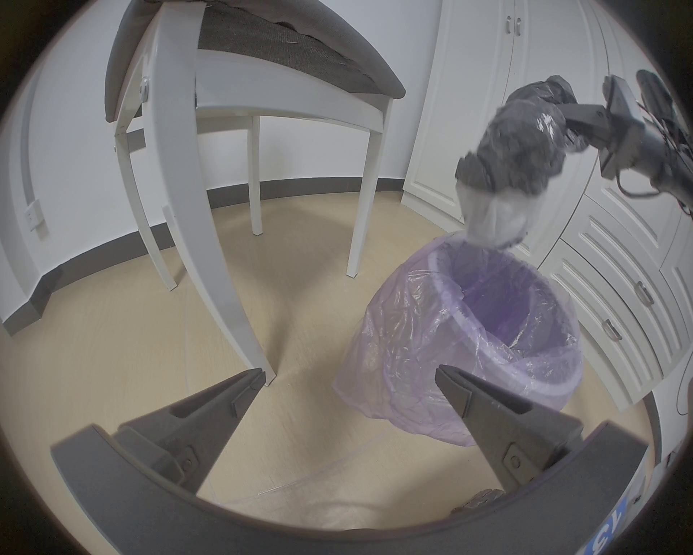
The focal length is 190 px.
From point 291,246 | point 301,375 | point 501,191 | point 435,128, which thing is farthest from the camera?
point 435,128

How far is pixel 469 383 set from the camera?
6.4cm

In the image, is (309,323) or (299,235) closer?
(309,323)

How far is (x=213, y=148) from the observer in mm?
582

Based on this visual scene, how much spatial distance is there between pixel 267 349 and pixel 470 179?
15.17 inches

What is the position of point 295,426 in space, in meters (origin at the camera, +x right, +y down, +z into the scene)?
(-0.077, 0.230, 0.237)

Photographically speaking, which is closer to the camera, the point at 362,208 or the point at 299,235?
the point at 362,208

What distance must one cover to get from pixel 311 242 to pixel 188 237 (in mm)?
525

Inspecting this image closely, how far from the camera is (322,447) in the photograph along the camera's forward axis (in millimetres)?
219

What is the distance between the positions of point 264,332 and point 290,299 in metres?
0.101

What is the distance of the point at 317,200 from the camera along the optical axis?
35.62 inches

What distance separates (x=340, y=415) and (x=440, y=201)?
94.3 centimetres

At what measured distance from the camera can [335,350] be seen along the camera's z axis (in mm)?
348

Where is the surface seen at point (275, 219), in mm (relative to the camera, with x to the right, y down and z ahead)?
(-277, -236, 705)

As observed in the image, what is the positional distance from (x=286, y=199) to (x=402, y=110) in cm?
87.5

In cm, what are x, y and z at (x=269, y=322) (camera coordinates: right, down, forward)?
(-15.8, 9.3, 37.2)

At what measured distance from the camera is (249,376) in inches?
3.11

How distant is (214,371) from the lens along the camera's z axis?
275 mm

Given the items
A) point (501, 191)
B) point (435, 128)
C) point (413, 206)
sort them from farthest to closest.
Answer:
point (413, 206) → point (435, 128) → point (501, 191)

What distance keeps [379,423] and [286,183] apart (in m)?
0.996

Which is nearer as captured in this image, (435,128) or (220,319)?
(220,319)

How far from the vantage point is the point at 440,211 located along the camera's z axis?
843 mm

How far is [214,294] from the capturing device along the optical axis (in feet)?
0.428
